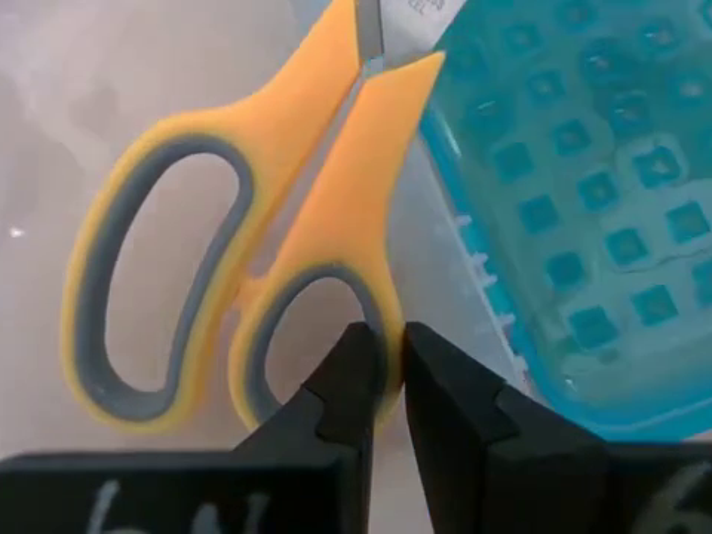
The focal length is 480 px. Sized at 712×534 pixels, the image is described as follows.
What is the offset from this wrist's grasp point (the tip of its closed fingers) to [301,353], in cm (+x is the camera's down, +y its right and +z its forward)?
(0.3, -2.2, 1.3)

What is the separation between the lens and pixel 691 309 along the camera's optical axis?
0.12 m

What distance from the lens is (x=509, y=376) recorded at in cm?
12.1

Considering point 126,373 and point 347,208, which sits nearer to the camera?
point 347,208

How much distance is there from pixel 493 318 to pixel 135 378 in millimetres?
94

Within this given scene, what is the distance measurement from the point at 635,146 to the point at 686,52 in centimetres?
3.5

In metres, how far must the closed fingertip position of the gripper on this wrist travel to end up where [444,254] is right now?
0.03

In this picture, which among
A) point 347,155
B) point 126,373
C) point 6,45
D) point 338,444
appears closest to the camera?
point 338,444

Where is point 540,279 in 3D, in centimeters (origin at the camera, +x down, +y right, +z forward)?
(0.3, 4.8, 12.6)

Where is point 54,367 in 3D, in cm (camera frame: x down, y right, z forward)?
(2.6, -7.8, 12.1)

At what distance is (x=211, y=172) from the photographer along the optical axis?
0.13m

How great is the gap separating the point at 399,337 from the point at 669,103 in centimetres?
10.9

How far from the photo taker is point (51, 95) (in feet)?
0.46

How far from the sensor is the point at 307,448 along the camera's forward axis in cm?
5.6

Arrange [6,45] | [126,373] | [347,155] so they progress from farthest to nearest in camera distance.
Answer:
1. [6,45]
2. [126,373]
3. [347,155]

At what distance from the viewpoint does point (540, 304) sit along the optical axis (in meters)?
0.12

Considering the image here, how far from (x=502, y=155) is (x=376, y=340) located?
0.231 ft

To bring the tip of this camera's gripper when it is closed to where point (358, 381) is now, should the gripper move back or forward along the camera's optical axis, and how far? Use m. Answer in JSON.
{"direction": "back", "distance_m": 0.034}

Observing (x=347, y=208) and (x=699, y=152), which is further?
(x=699, y=152)

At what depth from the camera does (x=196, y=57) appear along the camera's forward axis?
14.2 centimetres

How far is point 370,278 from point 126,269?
70 mm

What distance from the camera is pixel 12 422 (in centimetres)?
11.8

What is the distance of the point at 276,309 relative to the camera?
0.323 feet

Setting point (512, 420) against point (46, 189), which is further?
point (46, 189)

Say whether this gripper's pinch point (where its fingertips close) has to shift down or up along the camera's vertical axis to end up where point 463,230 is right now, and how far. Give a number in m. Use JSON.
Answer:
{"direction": "up", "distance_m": 0.029}

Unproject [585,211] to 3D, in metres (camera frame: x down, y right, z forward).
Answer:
(-0.015, 0.062, 0.131)
